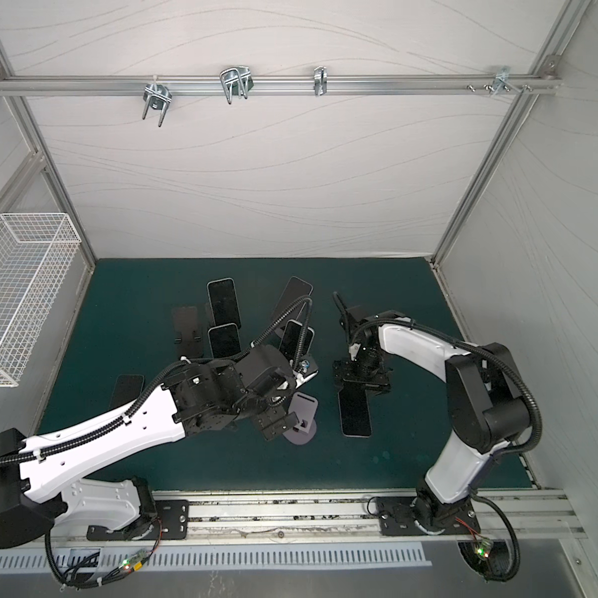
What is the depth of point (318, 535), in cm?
74.1
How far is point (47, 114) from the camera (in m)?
0.90
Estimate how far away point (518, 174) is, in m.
0.92
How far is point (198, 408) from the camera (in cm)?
45.3
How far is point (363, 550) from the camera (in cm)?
72.5
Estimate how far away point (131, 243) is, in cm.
122.2
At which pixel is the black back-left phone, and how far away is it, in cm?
(222, 293), 95.9 cm
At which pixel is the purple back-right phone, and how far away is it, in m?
(297, 292), 1.003 m
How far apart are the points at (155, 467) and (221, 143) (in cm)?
80.4
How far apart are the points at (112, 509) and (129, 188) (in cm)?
80.8
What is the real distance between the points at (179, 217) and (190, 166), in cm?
19.1
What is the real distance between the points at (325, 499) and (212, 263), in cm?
76.2
